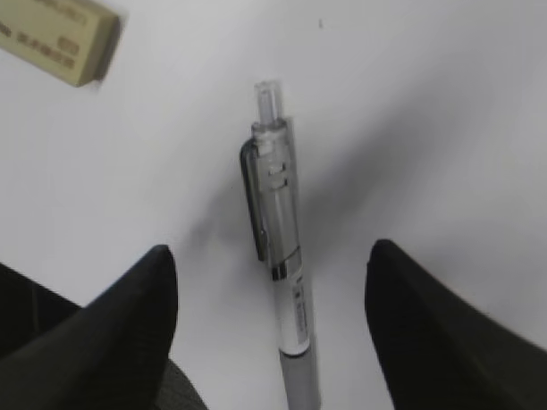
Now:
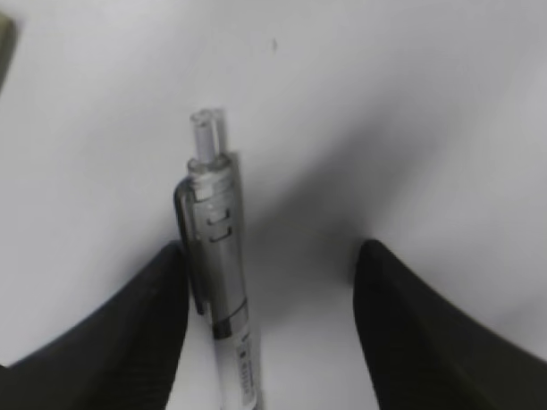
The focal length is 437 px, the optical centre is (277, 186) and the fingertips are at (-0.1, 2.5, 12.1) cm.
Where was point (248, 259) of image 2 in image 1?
[300, 212]
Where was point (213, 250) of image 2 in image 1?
[272, 199]
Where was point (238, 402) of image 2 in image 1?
[294, 340]
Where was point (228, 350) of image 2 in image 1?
[285, 290]
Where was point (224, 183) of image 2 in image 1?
[281, 141]
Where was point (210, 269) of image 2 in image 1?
[269, 216]
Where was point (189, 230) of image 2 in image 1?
[251, 183]
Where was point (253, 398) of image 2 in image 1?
[307, 338]
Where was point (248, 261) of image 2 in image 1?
[300, 213]
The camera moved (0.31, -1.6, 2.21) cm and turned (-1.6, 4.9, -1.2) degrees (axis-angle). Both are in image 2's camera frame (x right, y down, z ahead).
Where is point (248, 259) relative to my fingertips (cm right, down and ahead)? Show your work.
Same point in image 1: (300, 212)
Lens distortion: small
Corrected for the turn = (300, 212) rotated by (1.6, -4.9, 1.2) degrees = (262, 200)
Shift in y = 200 - 259 = -59 px
Pixels from centre = 200 - 186 = 14 px
Depth = (focal length * move down - pixels from centre * move ahead) / shift = (437 * (-1.6) - 14 * 2.21) / (-59) = (-699.2 - 30.94) / (-59) = -730.14 / (-59) = 12.4 cm
Right of the camera = (x - centre x) * depth / focal length = (248 - 277) * 12.4 / 437 = -0.8 cm
Down from the camera = (y - centre y) * depth / focal length = (259 - 186) * 12.4 / 437 = 2.1 cm
Offset = (right, down, depth) - fingertips = (-0.8, 2.1, 12.4) - (-0.1, 2.5, 12.1) = (-0.7, -0.4, 0.3) cm
Between the fingers? yes
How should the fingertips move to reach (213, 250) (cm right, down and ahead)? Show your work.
Same point in image 1: (272, 199)
Lens distortion: small
Corrected for the turn = (272, 199) rotated by (1.6, -4.9, 1.2) degrees = (234, 186)
Shift in y = 186 - 250 = -64 px
Pixels from centre = 186 - 186 = 0 px
Depth = (focal length * move down - pixels from centre * move ahead) / shift = (437 * (-1.6) - 0 * 2.21) / (-64) = (-699.2 - 0) / (-64) = -699.2 / (-64) = 10.9 cm
Right of the camera = (x - centre x) * depth / focal length = (213 - 277) * 10.9 / 437 = -1.6 cm
Down from the camera = (y - centre y) * depth / focal length = (250 - 186) * 10.9 / 437 = 1.6 cm
Offset = (right, down, depth) - fingertips = (-1.6, 1.6, 10.9) - (-0.1, 2.5, 12.1) = (-1.5, -0.9, -1.2) cm
Between the fingers? maybe
